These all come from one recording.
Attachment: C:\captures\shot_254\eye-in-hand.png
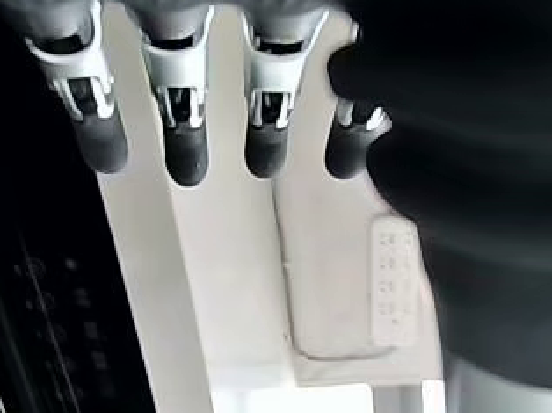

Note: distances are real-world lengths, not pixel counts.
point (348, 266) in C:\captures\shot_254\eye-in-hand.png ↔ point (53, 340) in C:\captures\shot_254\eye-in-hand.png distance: 575 millimeters
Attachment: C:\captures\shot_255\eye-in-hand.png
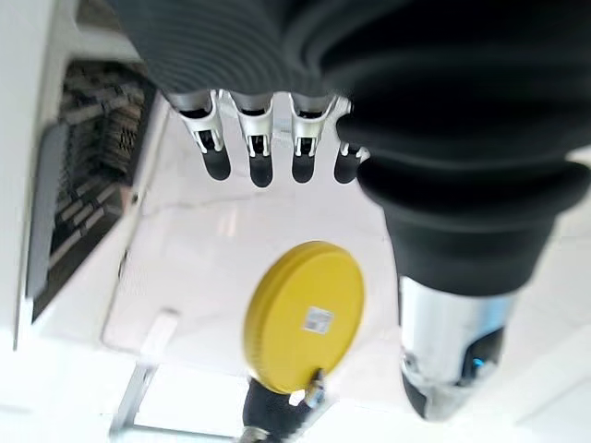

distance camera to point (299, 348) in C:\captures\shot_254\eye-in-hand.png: 918 millimeters
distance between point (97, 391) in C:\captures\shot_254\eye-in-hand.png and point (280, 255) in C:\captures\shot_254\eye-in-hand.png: 524 millimeters
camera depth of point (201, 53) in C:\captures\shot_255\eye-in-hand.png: 60 millimeters
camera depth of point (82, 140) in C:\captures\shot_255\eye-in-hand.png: 442 millimeters
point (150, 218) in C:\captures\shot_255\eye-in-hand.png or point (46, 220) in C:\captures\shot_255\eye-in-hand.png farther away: Point (150, 218) in C:\captures\shot_255\eye-in-hand.png
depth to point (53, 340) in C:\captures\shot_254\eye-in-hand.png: 366 millimeters
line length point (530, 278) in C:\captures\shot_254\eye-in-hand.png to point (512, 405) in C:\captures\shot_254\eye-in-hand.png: 22 millimeters
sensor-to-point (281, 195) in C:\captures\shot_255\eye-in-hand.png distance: 791 millimeters
